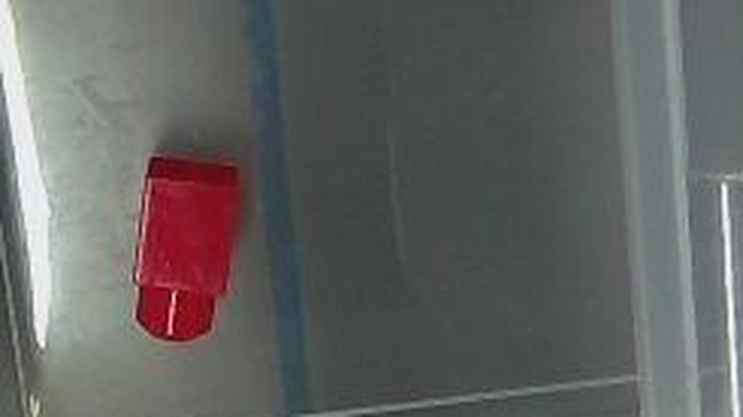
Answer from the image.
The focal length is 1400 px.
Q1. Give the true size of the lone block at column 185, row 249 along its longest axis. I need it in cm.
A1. 6.1 cm

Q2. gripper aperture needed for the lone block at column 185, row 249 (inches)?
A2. 1.2 in

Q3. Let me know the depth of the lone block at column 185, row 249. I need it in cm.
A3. 45.5 cm

